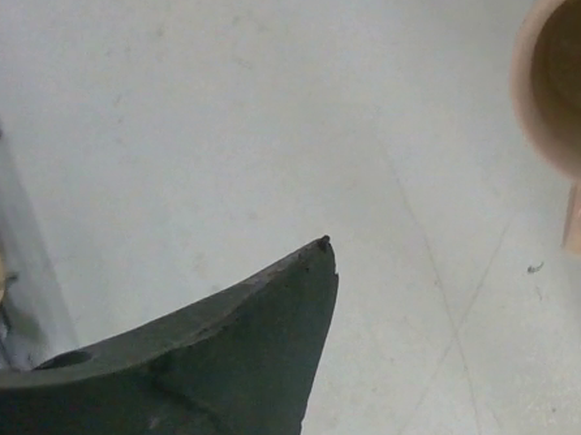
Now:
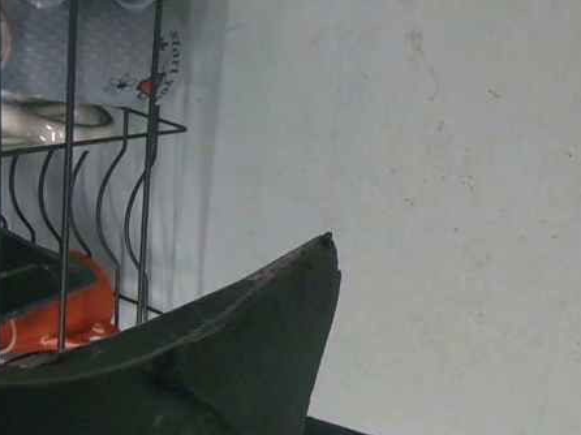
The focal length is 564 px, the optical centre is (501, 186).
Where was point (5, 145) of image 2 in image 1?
out of view
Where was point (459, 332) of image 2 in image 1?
out of view
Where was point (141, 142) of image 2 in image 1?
hidden
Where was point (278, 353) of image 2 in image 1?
on the gripper
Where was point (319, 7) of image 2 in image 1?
[136, 288]
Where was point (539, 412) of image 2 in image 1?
out of view
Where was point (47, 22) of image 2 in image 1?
out of view
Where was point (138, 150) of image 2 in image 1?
hidden
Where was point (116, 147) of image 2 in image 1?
hidden
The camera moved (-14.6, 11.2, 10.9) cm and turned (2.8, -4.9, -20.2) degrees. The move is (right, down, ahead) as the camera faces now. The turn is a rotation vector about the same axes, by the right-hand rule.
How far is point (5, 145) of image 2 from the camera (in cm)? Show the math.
Same point in image 1: out of view, so can't triangulate
Estimated depth: about 31.6 cm
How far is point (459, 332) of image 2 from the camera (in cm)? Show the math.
Same point in image 1: out of view, so can't triangulate
Estimated depth: about 35.4 cm
